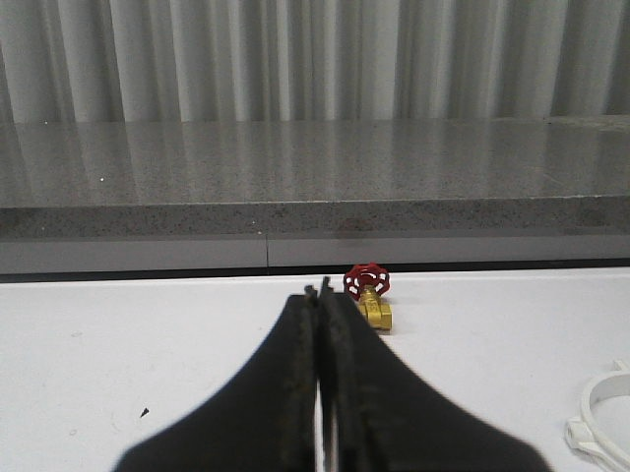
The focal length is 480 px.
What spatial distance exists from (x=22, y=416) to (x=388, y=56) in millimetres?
959

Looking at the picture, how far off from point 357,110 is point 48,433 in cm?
95.2

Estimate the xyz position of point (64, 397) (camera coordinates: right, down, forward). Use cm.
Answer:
(-20.7, 15.2, 40.1)

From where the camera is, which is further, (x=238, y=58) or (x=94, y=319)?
(x=238, y=58)

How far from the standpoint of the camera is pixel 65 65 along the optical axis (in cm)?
110.7

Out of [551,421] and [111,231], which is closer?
[551,421]

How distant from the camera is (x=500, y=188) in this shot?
61.4cm

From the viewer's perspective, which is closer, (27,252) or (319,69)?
(27,252)

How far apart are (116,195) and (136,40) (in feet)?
2.058

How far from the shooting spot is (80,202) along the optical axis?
0.576m

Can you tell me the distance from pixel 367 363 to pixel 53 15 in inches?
48.87

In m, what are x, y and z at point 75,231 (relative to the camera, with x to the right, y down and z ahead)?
(-0.283, 0.021, 0.572)

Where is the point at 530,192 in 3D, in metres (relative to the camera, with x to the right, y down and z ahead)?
(0.262, -0.027, 0.594)

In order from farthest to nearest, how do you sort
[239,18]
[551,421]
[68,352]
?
[239,18] → [68,352] → [551,421]

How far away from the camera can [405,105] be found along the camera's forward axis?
1.162 m

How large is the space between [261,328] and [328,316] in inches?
15.79

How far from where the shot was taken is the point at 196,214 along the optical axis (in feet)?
1.866

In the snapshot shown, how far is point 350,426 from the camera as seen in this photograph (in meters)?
0.070

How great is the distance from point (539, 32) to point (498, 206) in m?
0.714

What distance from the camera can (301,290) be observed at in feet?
1.856

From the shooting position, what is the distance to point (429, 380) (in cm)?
41.8

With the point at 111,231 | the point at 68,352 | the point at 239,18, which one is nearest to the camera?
the point at 68,352

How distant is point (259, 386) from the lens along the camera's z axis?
7.7 cm
